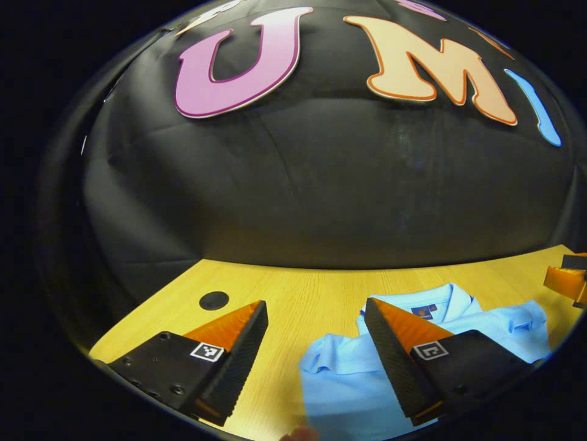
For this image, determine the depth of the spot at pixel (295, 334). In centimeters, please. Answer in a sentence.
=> Seen from the camera, the spot at pixel (295, 334) lies at a depth of 21.1 cm.
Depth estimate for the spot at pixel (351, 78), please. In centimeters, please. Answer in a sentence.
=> From the viewpoint of this photo, the spot at pixel (351, 78) is 20.9 cm away.
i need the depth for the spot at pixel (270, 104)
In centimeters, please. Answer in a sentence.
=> The photo places the spot at pixel (270, 104) at a depth of 25.3 cm.
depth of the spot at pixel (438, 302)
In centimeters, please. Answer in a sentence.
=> The spot at pixel (438, 302) lies at roughly 20.0 cm from the camera.
